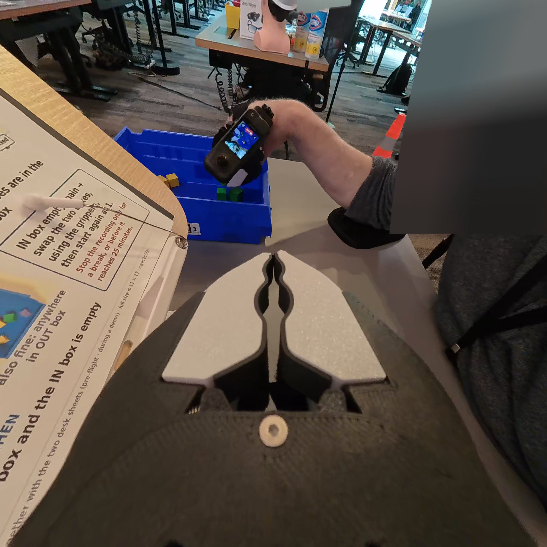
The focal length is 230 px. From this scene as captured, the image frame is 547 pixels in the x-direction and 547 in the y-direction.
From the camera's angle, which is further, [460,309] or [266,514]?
[460,309]

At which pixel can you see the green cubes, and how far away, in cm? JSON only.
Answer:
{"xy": [233, 194], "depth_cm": 50.1}

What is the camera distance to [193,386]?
0.06 meters

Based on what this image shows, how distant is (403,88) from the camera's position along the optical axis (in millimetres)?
4277

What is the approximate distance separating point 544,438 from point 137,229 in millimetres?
427

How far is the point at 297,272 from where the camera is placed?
0.351 feet

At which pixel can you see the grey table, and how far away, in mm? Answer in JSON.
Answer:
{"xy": [295, 192], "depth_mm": 584}

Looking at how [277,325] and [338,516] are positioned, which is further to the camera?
[277,325]

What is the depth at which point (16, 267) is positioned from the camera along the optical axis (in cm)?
12.2

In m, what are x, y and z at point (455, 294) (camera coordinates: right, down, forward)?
(0.269, 0.031, 0.340)

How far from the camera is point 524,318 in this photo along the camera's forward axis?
9.80 inches

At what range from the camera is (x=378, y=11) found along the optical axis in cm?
467.4

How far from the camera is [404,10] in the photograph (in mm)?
4498

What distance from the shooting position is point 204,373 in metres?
0.07

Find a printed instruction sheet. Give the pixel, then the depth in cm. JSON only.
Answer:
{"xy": [59, 266], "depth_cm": 13.7}

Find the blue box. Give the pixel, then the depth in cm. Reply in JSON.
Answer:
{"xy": [224, 219], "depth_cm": 39.1}

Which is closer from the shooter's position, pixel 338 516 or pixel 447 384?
pixel 338 516

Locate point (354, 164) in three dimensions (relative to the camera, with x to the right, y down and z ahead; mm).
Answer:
(147, -198, 416)

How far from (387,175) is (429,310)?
258 millimetres

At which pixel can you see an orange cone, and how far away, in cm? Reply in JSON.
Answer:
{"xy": [390, 139], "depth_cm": 128.2}

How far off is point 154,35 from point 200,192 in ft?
16.71

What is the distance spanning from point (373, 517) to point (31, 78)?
29.3cm
